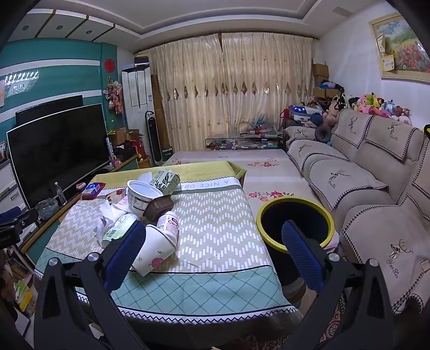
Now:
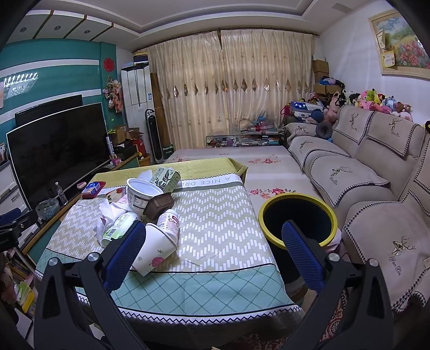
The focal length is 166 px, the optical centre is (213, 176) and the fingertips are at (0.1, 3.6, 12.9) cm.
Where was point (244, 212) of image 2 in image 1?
[242, 214]
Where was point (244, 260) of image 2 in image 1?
[242, 262]
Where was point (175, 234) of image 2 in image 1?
[175, 236]
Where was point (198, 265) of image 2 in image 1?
[196, 266]
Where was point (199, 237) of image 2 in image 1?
[198, 239]
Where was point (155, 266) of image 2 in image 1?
[154, 267]
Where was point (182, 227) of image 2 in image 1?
[181, 229]
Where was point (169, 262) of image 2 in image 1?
[168, 263]
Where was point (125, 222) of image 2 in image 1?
[125, 223]
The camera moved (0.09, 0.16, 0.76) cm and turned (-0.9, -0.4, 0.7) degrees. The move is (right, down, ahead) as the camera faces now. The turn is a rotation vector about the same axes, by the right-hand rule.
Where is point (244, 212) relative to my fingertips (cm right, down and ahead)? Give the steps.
Same point in image 1: (242, 214)
Lens distortion: small
Corrected for the turn = (242, 214) rotated by (0.9, 0.4, -0.7) degrees = (244, 211)
Shift in y = 211 − 212 = -1 px, too small to triangulate
Estimated depth ≈ 38.1 cm
Right of the camera ≈ 7.4 cm
Down from the camera ≈ 8.3 cm
From the fingertips = (right, down, depth) − fingertips = (7.4, 8.3, 38.1) − (0.1, 3.6, 12.9) = (7.3, 4.7, 25.2) cm
If I closed now, would that point be between the fingertips? no
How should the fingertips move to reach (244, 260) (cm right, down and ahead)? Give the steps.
Same point in image 1: (242, 262)
Lens distortion: too large to triangulate
Estimated depth ≈ 26.1 cm
Right of the camera ≈ 5.5 cm
Down from the camera ≈ 14.7 cm
From the fingertips = (right, down, depth) − fingertips = (5.5, 14.7, 26.1) − (0.1, 3.6, 12.9) = (5.4, 11.1, 13.2) cm
If I closed now, would that point be between the fingertips? no
